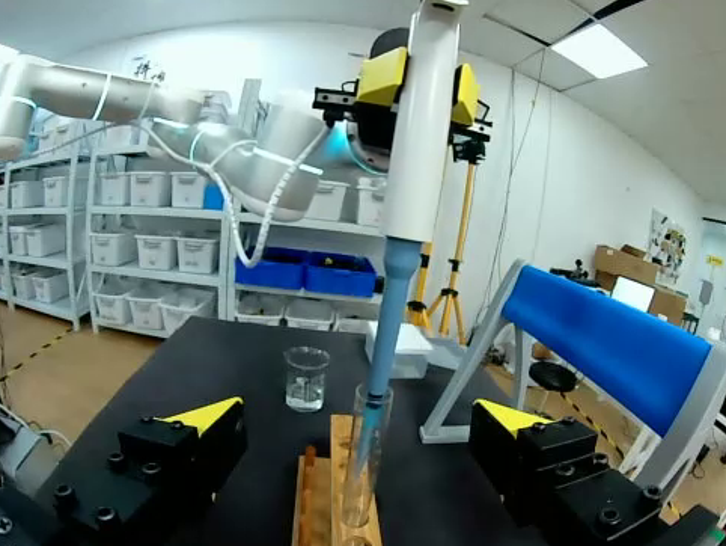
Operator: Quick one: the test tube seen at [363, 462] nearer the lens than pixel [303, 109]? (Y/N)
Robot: Y
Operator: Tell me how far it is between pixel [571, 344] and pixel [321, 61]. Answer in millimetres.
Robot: 2598 millimeters
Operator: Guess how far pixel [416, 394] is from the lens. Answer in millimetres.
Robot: 527 millimeters
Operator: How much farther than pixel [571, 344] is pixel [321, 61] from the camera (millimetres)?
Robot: 1863 millimeters
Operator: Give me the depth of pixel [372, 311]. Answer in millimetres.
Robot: 2367 millimeters
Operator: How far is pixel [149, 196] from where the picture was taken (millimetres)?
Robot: 1696 millimeters
